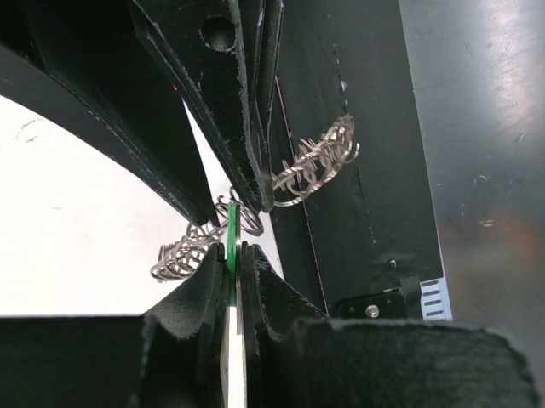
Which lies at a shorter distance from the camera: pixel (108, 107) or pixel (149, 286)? Pixel (108, 107).
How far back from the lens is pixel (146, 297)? About 15.8 inches.
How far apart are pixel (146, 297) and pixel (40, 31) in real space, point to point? About 14.4 inches.
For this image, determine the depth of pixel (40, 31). About 3.1 inches.
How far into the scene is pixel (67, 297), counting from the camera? About 15.8 inches.
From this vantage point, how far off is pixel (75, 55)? About 3.5 inches.
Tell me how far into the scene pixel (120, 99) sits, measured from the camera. About 4.2 inches.
